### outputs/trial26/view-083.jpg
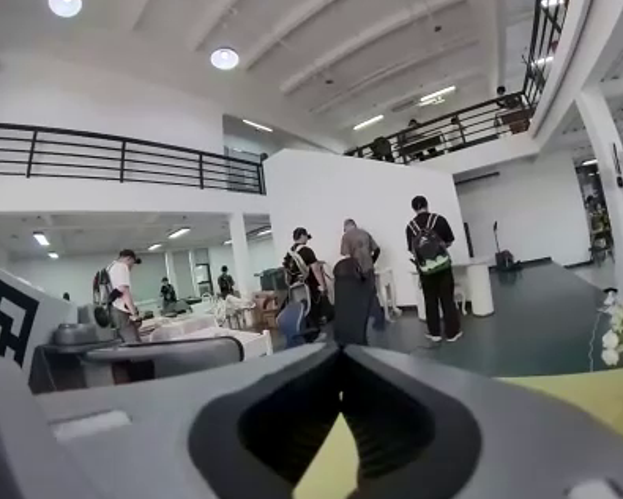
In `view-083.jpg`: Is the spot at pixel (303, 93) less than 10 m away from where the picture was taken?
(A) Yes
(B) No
(A) Yes

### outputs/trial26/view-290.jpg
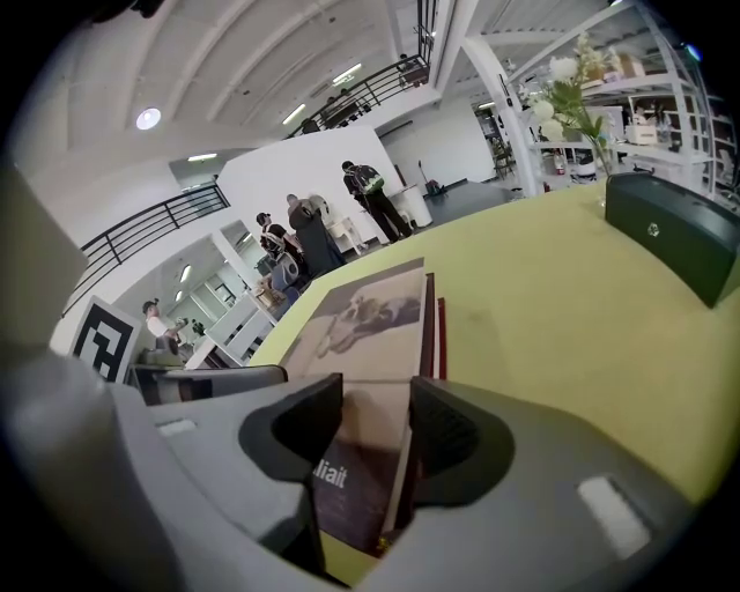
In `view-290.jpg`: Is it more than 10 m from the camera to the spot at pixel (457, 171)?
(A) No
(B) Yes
(A) No

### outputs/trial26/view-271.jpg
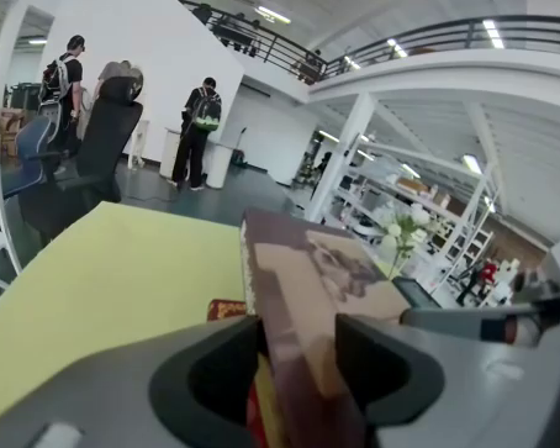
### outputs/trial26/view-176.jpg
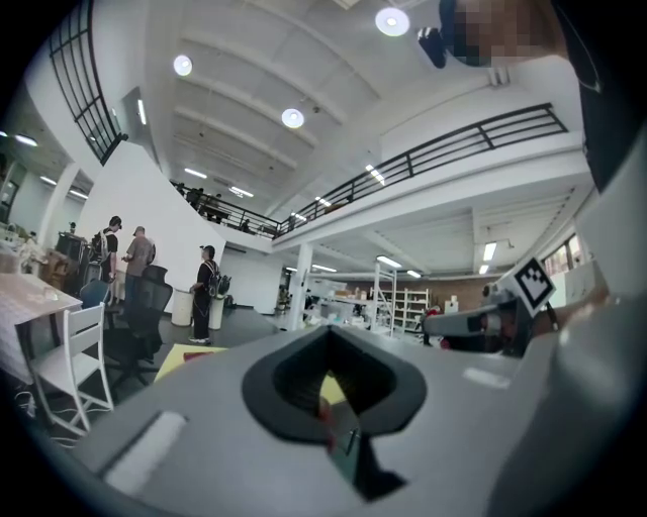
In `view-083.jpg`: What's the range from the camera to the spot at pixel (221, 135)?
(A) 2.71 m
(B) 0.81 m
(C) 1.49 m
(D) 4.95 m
(D) 4.95 m

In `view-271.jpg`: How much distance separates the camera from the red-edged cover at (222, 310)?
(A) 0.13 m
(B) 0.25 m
(B) 0.25 m

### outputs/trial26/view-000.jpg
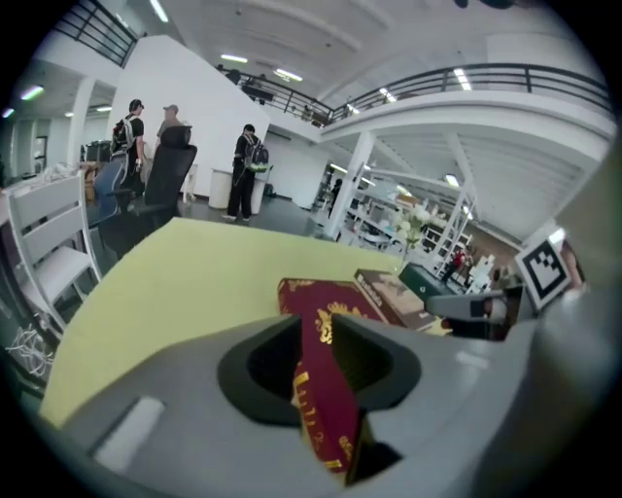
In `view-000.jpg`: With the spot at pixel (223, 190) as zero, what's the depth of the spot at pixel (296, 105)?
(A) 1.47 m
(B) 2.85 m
(A) 1.47 m

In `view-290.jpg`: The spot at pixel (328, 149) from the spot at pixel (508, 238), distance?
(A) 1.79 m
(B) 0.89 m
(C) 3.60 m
(C) 3.60 m

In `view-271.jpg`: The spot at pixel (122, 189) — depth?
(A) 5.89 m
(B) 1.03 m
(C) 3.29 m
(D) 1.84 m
(D) 1.84 m

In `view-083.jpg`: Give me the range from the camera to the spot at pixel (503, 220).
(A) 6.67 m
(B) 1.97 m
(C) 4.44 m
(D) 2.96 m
(C) 4.44 m

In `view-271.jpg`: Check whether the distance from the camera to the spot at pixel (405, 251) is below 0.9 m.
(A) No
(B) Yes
(B) Yes

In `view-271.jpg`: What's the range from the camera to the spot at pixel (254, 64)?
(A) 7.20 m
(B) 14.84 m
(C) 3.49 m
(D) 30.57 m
(C) 3.49 m

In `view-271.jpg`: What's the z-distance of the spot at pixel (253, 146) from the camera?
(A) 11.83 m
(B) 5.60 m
(B) 5.60 m

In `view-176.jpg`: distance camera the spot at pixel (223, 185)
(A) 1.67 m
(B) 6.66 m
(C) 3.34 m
(B) 6.66 m

